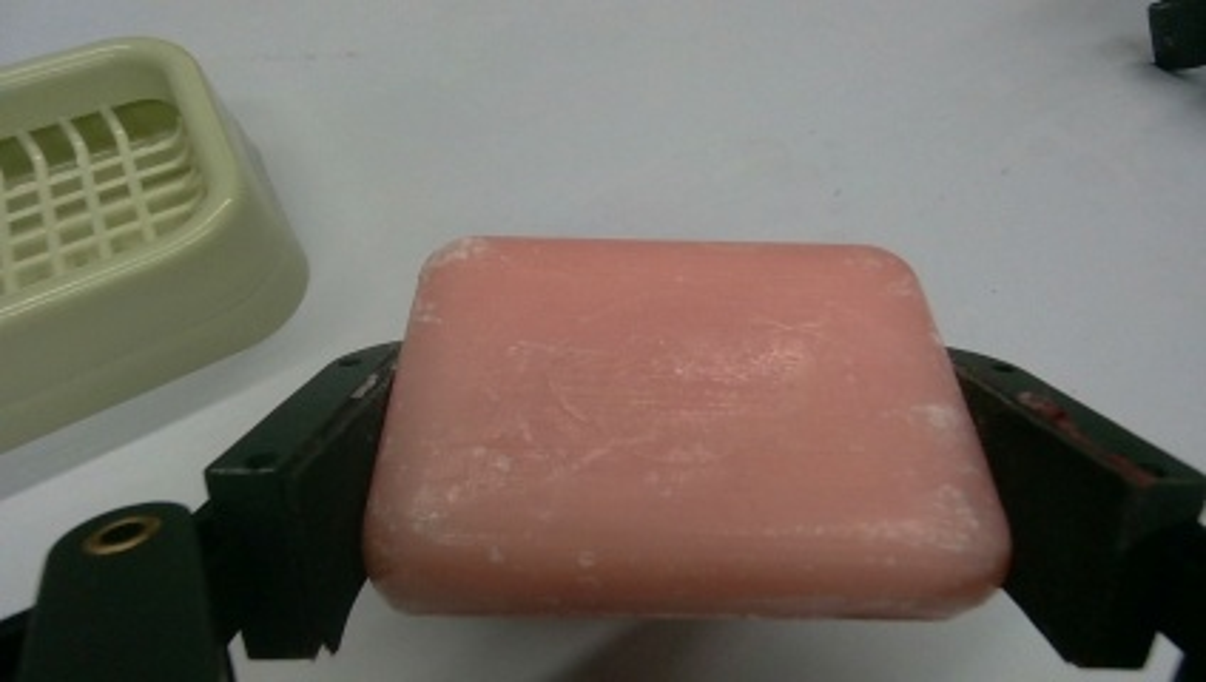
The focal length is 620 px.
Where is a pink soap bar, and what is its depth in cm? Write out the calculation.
Location: (681, 447)
Edge pixels: (389, 424), (975, 432)
Span in the image = √((975 - 389)² + (432 - 424)²) = 586 px
Real span ≈ 7.0 cm
Distance = focal length · real span / span in the image = 620 · 7.0 / 586 = 7.4 cm
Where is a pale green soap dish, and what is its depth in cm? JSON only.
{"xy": [152, 262], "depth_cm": 12.4}
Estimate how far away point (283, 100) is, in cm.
19.7
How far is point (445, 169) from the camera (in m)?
0.182
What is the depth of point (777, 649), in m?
0.118
